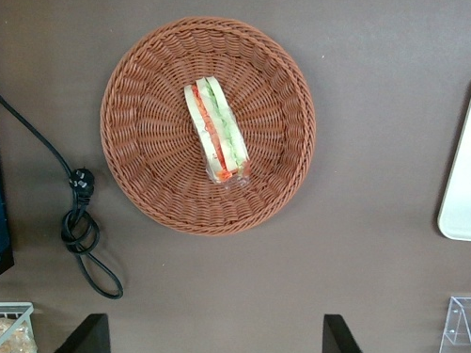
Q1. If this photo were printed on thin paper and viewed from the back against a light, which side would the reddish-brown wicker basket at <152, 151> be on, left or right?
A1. right

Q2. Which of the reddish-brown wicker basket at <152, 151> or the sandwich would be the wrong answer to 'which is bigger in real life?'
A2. the sandwich

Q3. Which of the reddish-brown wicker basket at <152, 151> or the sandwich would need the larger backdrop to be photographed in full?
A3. the reddish-brown wicker basket

